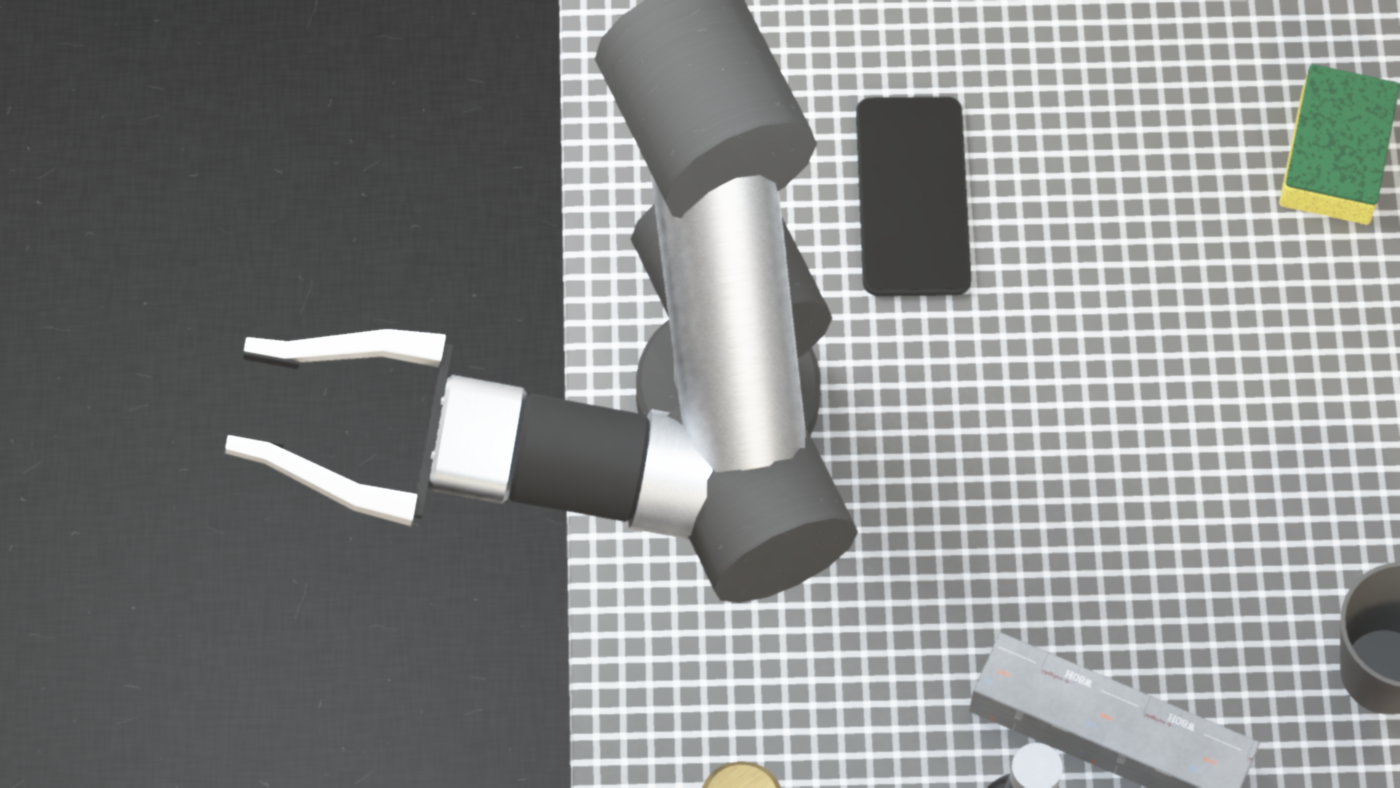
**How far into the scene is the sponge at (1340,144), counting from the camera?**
2.63 m

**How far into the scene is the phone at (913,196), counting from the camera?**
2.64 m

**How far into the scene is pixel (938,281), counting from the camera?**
2.61 m

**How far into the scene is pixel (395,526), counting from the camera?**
3.28 m

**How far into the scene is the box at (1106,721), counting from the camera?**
2.44 m

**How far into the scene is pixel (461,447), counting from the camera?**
2.26 m

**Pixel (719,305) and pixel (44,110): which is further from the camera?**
Pixel (44,110)

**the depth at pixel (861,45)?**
2.70 m

